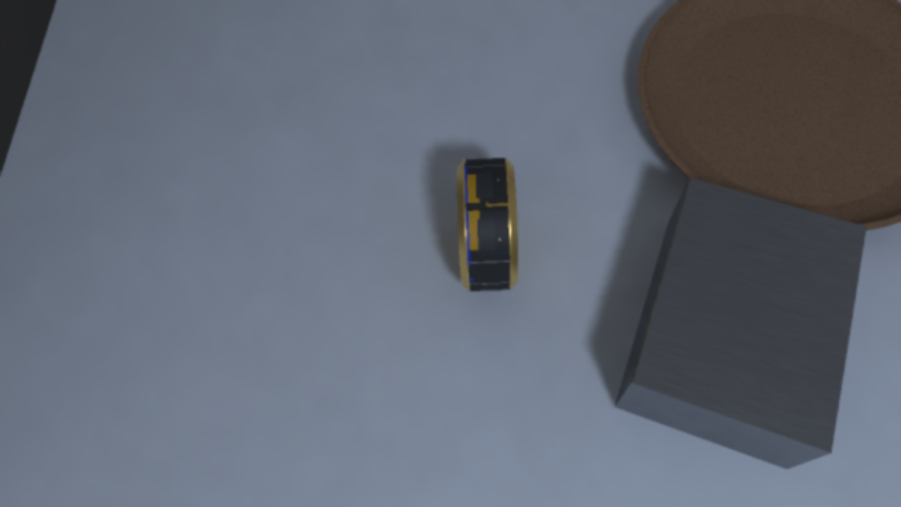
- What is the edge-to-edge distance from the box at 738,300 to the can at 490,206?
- Around 3 in
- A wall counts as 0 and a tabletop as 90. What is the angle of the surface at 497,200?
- Around 81 deg
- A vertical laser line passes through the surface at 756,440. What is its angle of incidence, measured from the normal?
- Around 90 deg
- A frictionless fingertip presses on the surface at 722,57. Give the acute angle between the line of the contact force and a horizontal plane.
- Around 90 deg
